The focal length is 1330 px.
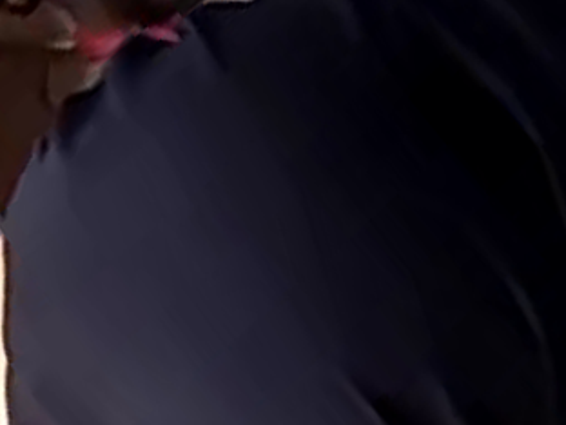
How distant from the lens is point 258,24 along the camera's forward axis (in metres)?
0.329

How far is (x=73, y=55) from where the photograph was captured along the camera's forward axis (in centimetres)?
92.9

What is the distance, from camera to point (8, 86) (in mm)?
937

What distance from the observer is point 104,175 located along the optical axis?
1.011ft

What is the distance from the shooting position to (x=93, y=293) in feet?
1.022

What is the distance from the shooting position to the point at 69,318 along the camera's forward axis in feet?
1.031

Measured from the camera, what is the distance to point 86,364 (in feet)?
1.031
